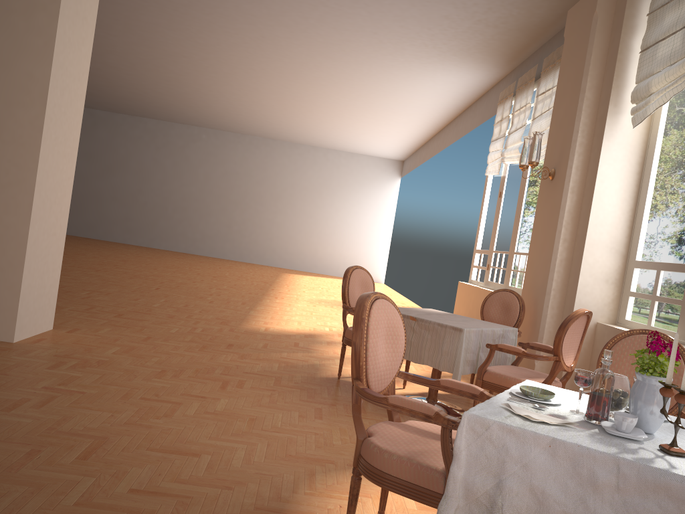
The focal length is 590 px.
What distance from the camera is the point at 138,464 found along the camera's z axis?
2599mm

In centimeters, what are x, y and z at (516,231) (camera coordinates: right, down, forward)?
(211, -39, 719)

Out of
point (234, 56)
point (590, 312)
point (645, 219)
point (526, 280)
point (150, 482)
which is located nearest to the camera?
point (150, 482)

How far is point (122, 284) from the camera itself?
8.68 m

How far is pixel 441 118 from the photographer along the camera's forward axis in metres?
12.4

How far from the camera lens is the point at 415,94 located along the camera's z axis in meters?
10.9

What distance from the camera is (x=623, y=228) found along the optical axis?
4596mm

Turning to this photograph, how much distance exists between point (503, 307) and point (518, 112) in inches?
147

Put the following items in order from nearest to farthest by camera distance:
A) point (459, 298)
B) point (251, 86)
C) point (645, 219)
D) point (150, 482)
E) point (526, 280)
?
point (150, 482)
point (645, 219)
point (526, 280)
point (459, 298)
point (251, 86)

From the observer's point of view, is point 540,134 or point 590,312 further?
point 540,134

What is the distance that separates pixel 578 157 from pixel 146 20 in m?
7.17

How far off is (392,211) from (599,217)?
47.9 feet

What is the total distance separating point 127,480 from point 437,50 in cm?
748

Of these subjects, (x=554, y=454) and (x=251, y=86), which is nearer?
(x=554, y=454)

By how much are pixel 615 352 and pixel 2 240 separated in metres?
4.08

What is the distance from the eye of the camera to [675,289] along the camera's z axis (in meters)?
3.97

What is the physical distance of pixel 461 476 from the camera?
1687mm

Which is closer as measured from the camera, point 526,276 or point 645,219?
point 645,219

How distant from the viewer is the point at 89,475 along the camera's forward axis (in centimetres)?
242

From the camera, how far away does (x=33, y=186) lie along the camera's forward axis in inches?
169

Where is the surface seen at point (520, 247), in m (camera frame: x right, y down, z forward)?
(2.10, -0.20, 7.02)

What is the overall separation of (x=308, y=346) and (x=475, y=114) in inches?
250

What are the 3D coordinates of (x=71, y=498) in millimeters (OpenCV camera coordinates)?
(-1012, 873, 2214)
